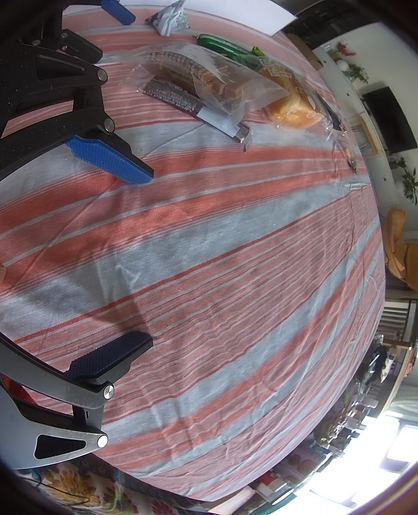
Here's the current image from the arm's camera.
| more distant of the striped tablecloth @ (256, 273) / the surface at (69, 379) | The striped tablecloth @ (256, 273). |
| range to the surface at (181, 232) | 5.0 inches. |
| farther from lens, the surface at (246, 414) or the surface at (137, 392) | The surface at (246, 414). |
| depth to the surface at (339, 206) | 9.4 inches. |
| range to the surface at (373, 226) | 13.5 inches. |
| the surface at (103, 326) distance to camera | 4.0 inches. |
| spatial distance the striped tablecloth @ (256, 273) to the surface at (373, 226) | 16.3 inches. |
